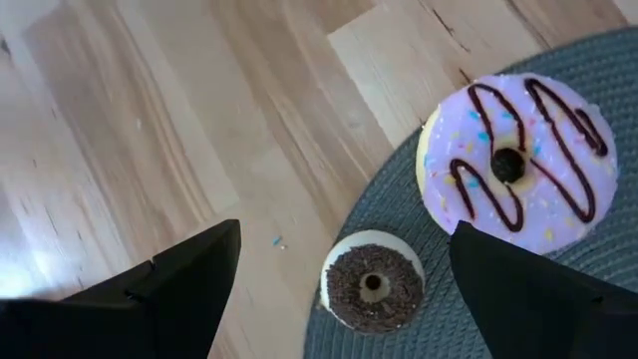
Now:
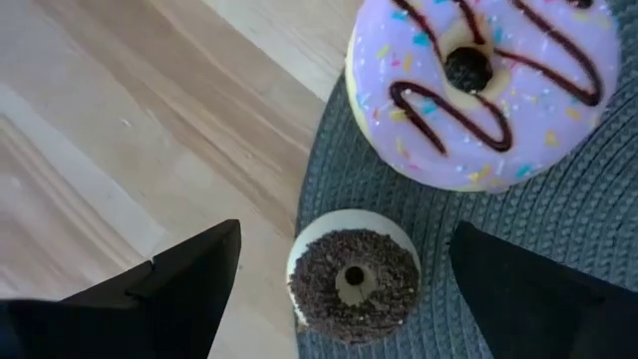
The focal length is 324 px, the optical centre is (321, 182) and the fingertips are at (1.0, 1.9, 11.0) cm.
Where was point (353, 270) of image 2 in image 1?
[372, 279]
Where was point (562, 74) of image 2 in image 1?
[571, 194]
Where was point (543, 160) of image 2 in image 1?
[539, 247]
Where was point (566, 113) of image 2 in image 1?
[565, 221]
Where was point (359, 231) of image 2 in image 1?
[392, 251]
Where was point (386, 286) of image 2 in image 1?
[397, 296]
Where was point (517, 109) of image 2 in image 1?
[533, 206]
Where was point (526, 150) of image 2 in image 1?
[529, 236]
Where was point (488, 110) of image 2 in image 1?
[513, 200]
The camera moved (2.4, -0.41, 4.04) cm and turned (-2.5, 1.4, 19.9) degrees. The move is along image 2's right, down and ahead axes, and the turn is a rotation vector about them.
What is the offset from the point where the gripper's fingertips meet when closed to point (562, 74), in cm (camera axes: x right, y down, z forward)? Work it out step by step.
Match in image 1: (571, 194)
Lens distortion: small
With the camera's turn undone = (571, 194) rotated by (2.5, -1.4, -19.9) degrees = (547, 97)
Parallax in y = 97 - 74 = 23 px
Pixels from centre = 97 - 182 = -85 px
Depth = (focal length · move down - pixels from centre · move ahead) / parallax = (324 · (-0.41) - (-85) · 4.04) / 23 = (-132.84 - (-343.4)) / 23 = 210.56 / 23 = 9.2 cm
Right of the camera = (x - centre x) · depth / focal length = (562 - 321) · 9.2 / 324 = 6.8 cm
Down from the camera = (y - centre y) · depth / focal length = (74 - 182) · 9.2 / 324 = -3.1 cm
Offset = (right, down, depth) - fingertips = (6.8, -3.1, 9.2) - (1.0, 1.9, 11.0) = (5.8, -5.0, -1.8) cm
If I closed now, would that point be between the fingertips? no
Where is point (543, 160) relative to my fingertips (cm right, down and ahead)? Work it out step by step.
Match in image 1: (539, 247)
Lens distortion: small
With the camera's turn undone = (539, 247) rotated by (2.5, -1.4, -19.9) degrees = (534, 157)
Parallax in x = 534 - 543 = -9 px, too small to triangulate
Depth ≈ 9.6 cm
Right of the camera = (x - centre x) · depth / focal length = (543 - 321) · 9.6 / 324 = 6.6 cm
Down from the camera = (y - centre y) · depth / focal length = (160 - 182) · 9.6 / 324 = -0.7 cm
Offset = (right, down, depth) - fingertips = (6.6, -0.7, 9.6) - (1.0, 1.9, 11.0) = (5.6, -2.6, -1.4) cm
If I closed now, would that point be between the fingertips? no
